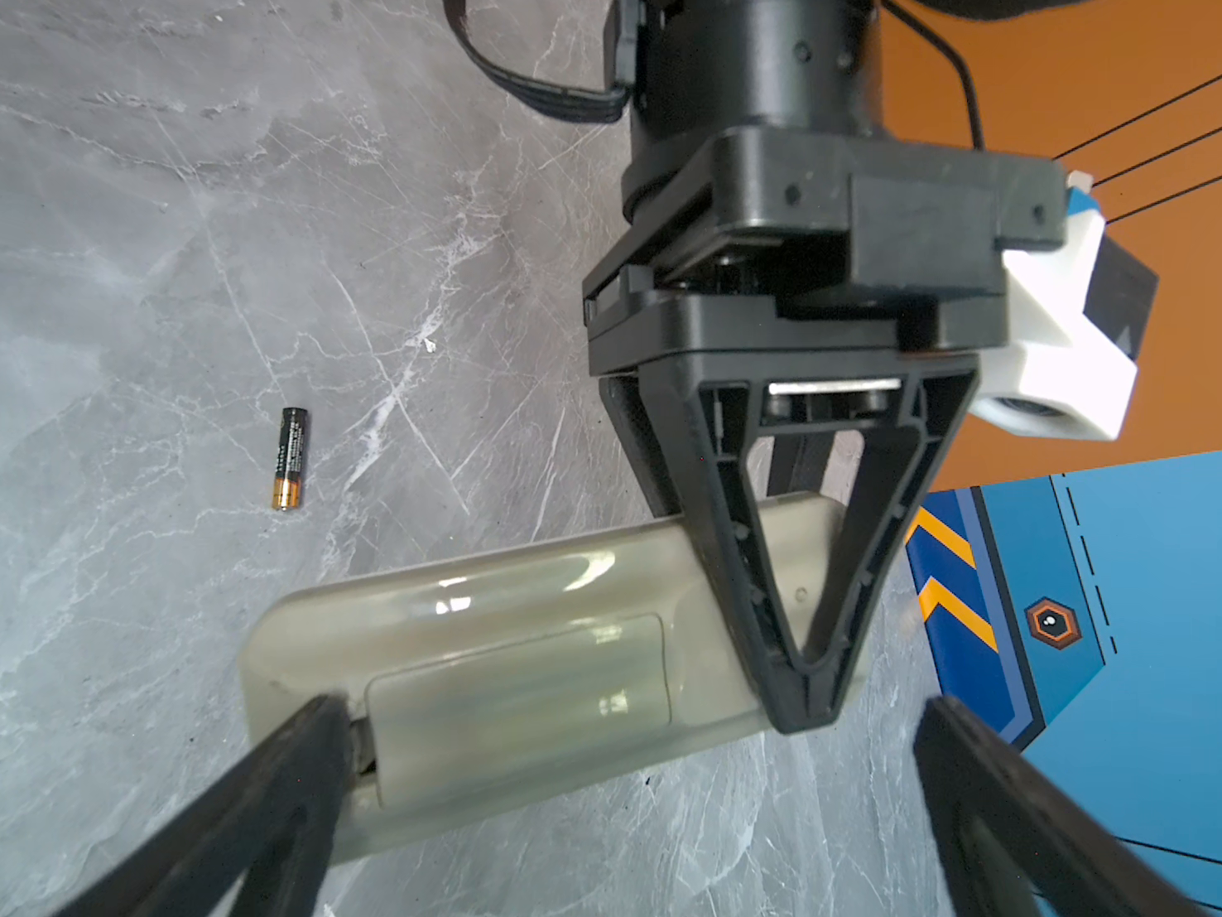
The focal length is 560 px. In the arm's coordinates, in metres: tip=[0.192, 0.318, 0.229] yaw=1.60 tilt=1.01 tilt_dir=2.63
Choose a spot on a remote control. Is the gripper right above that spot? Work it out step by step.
Remote control: at (521, 657)
Where the gripper would land: (575, 712)
Error right in the image ≈ -0.012 m
Error up in the image ≈ 0.010 m
Image right, in the arm's axes = (cos(yaw), sin(yaw)) = (cos(1.60), sin(1.60)) = (-0.029, 1.000)
Image up, in the arm's axes = (-sin(yaw), cos(yaw)) = (-1.000, -0.029)
Move = error right × image right + error up × image up = -0.012 × (-0.029, 1.000) + 0.010 × (-1.000, -0.029) = (-0.010, -0.012) m
Target = tip + move = (0.192, 0.318) + (-0.010, -0.012) = (0.182, 0.306) m
Distance to move = √((-0.010)² + (-0.012)²) = 0.016 m
Lined up (within 0.02 m)? 0.016 < 0.02, so yes
